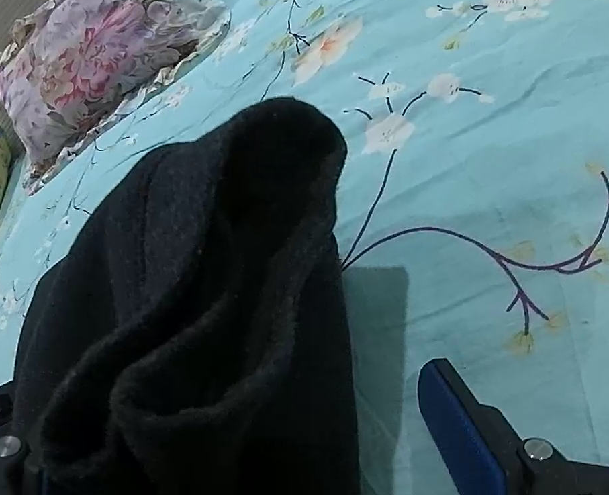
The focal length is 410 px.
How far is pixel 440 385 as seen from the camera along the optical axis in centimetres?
9.8

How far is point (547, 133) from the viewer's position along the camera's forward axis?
5.02 inches

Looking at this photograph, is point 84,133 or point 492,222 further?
point 84,133

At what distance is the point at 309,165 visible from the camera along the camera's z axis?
0.347ft

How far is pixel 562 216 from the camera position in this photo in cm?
11.1

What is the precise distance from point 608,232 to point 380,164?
0.097 meters

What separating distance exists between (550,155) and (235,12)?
44.7 centimetres

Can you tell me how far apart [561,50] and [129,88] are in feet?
1.678

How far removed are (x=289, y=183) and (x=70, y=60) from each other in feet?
1.766

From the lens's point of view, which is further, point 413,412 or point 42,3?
point 42,3

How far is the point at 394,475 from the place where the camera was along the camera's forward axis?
0.328 ft

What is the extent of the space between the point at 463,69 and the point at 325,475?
17.6 centimetres

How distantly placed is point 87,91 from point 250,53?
278mm

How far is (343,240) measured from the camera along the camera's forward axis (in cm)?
15.7

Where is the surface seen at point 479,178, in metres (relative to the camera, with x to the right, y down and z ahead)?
(0.063, -0.024, 0.137)

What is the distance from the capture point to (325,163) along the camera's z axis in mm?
107

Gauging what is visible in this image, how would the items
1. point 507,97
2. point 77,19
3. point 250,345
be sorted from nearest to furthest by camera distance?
point 250,345
point 507,97
point 77,19

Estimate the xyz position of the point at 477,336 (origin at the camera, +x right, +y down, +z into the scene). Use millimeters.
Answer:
(51, 25, 111)

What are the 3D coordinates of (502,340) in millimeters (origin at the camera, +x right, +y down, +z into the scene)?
(57, 26, 105)

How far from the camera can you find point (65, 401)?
68mm

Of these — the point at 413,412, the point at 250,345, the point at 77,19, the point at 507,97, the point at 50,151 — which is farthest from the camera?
the point at 50,151

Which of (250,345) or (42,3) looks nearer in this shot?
(250,345)

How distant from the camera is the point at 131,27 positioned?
1.445 ft
